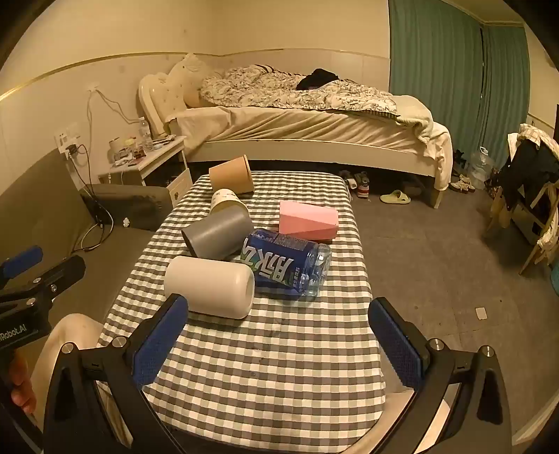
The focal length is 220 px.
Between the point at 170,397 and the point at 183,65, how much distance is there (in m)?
2.172

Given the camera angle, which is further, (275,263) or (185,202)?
(185,202)

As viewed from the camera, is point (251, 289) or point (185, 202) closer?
point (251, 289)

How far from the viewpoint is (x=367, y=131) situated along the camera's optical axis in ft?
3.731

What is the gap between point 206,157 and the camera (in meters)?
1.368

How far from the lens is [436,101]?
1956 millimetres

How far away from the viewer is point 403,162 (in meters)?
1.174

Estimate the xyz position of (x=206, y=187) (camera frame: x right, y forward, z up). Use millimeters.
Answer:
(-188, 532, 103)

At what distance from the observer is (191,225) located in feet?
1.005

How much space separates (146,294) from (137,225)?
2.028 feet

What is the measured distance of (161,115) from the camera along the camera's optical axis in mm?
1236

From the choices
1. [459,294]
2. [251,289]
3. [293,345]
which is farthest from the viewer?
[459,294]

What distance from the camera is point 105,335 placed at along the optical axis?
8.54 inches

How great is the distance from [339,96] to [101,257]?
1485 millimetres

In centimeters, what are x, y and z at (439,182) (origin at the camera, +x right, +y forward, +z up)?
(109.0, 115.8, 31.6)

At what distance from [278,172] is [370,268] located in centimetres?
67.5

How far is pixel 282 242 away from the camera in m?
0.277

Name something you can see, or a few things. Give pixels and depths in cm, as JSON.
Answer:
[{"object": "leaf-printed paper cup", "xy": [227, 200], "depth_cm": 35.1}, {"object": "grey cup", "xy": [219, 237], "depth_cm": 30.8}, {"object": "blue-labelled bottle", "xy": [286, 269], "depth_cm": 25.9}, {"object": "checked table", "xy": [279, 367], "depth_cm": 20.9}, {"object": "pink box", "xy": [309, 219], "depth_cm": 33.6}, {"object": "brown cup", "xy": [232, 176], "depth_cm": 44.4}]
